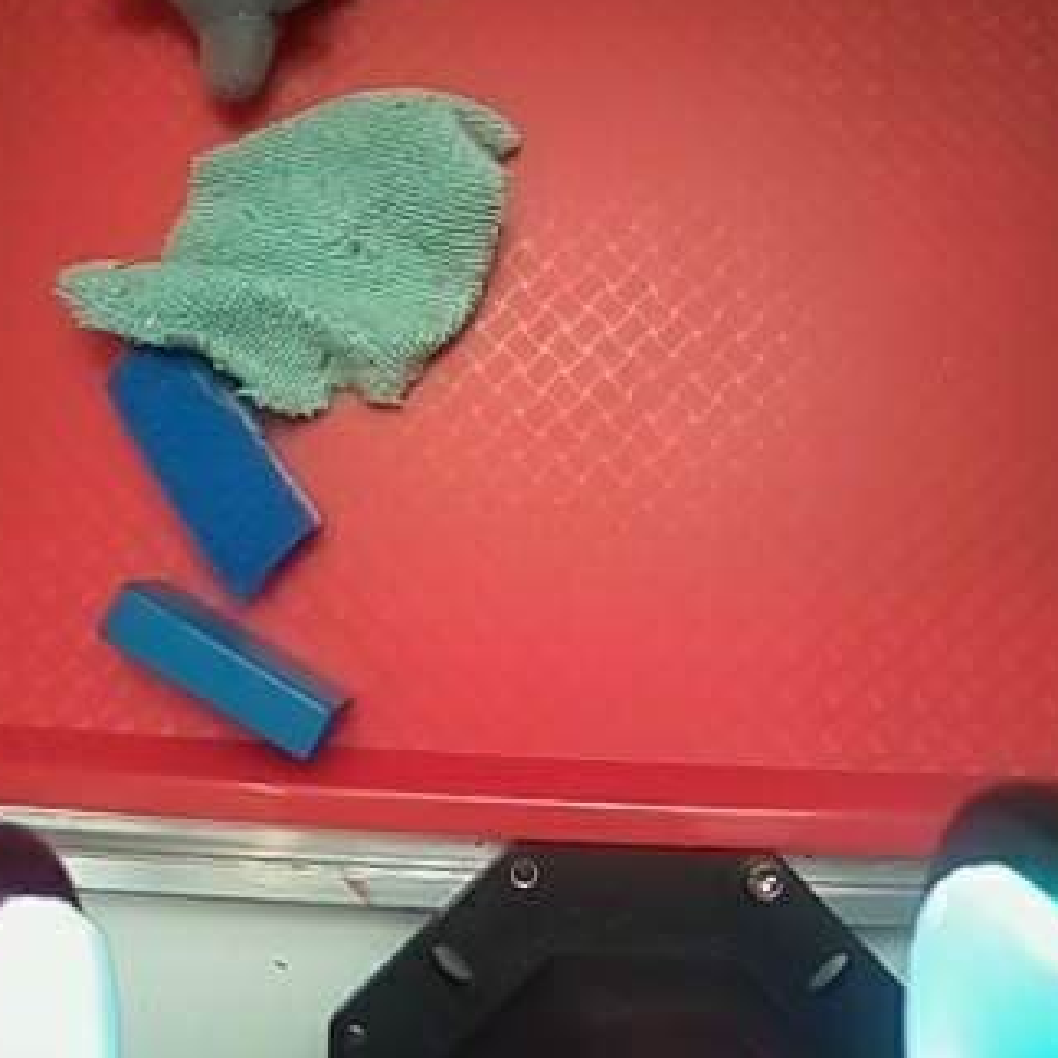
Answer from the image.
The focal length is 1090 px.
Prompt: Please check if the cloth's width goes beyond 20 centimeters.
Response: No

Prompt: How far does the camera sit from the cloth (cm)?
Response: About 29.0 centimeters

